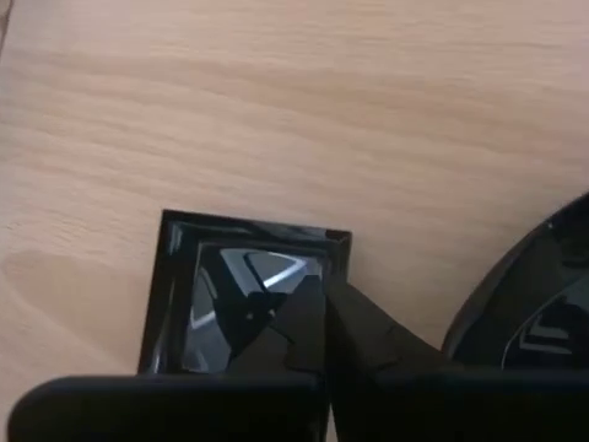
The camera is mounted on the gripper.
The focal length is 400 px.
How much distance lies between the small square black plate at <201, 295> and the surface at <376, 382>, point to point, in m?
~0.083 metres
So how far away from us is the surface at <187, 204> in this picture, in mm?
~145 millimetres
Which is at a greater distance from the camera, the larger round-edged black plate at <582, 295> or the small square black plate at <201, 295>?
the small square black plate
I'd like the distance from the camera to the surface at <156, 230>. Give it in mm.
~147 millimetres
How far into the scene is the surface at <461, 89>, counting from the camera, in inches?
~5.1 inches
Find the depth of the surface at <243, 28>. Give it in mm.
~149 millimetres
